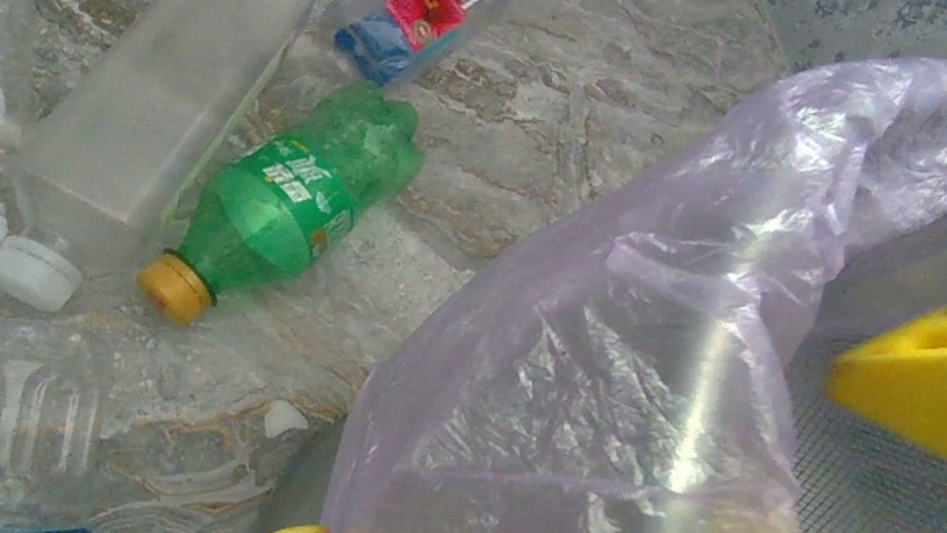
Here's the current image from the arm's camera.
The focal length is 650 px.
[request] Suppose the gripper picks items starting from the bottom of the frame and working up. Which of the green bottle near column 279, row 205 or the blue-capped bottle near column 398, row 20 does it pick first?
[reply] The green bottle
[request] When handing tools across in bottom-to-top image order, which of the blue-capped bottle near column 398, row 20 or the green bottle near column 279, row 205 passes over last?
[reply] The blue-capped bottle
